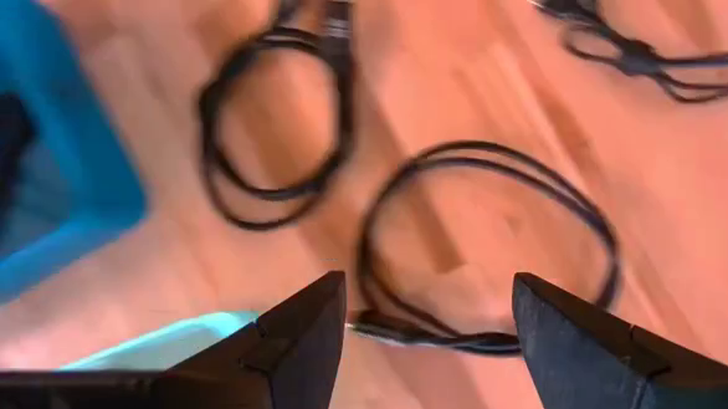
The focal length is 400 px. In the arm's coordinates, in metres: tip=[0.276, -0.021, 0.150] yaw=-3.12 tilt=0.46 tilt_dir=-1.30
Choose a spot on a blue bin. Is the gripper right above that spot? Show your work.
Blue bin: at (78, 194)
Spot straight below the gripper: (446, 280)
Offset right in the picture ≈ -0.190 m
Offset up in the picture ≈ 0.047 m
Picture right, in the arm's axes = (cos(yaw), sin(yaw)) = (cos(-3.12), sin(-3.12)) = (-1.000, -0.022)
Picture up, in the arm's axes = (-sin(yaw), cos(yaw)) = (0.022, -1.000)
Move = offset right × picture right + offset up × picture up = -0.190 × (-1.000, -0.022) + 0.047 × (0.022, -1.000) = (0.191, -0.043) m
New position = tip + move = (0.276, -0.021) + (0.191, -0.043) = (0.467, -0.064) m
Distance to move = √(0.191² + (-0.043)²) = 0.196 m
Lined up (within 0.02 m)? 0.196 ≥ 0.02, so no
